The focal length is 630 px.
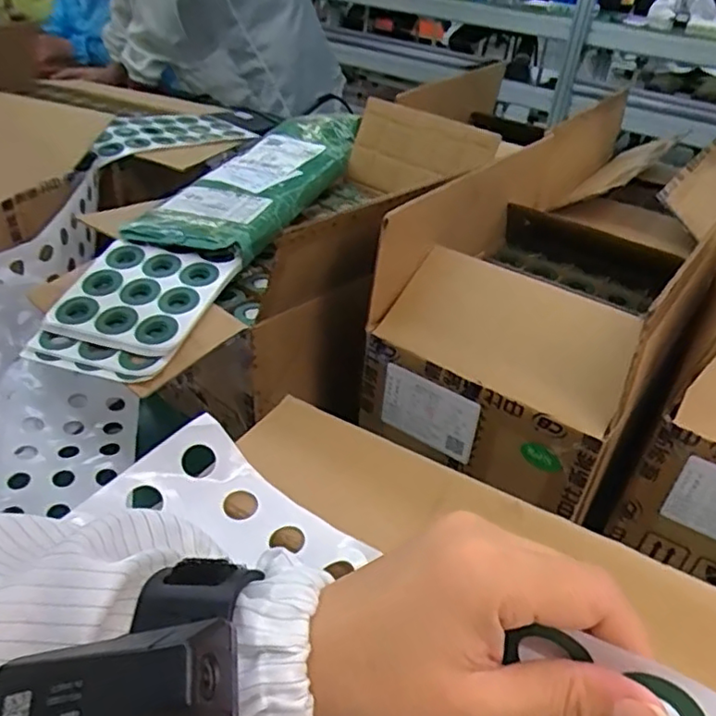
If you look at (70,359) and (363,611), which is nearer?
(363,611)

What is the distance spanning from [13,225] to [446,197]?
0.428m

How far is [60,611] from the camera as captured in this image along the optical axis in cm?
20.2

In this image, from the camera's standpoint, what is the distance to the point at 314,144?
753 millimetres

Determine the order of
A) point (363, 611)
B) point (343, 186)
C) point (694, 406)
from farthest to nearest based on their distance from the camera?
1. point (343, 186)
2. point (694, 406)
3. point (363, 611)

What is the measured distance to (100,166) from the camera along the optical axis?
72.9 centimetres

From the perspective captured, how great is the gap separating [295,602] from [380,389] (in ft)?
0.999

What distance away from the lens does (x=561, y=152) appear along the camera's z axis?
0.676 meters

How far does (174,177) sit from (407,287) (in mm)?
412

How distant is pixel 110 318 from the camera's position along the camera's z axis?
474mm

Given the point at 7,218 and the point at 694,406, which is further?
the point at 7,218

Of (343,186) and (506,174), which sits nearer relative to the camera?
(506,174)

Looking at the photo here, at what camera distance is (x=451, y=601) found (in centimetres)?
19.2

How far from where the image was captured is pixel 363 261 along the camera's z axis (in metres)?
0.520

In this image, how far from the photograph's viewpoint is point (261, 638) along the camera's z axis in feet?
0.666

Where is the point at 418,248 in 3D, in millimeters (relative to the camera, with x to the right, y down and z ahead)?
(49, -88, 503)

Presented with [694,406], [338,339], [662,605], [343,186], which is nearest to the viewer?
[662,605]

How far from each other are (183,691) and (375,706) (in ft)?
0.219

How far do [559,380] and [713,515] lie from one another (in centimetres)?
14.1

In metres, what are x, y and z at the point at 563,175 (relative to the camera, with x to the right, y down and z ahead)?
(0.234, -0.207, 0.712)

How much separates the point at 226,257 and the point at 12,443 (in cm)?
25.2

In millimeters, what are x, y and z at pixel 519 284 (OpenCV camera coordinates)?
(118, -54, 458)

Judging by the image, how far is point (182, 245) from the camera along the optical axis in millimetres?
526
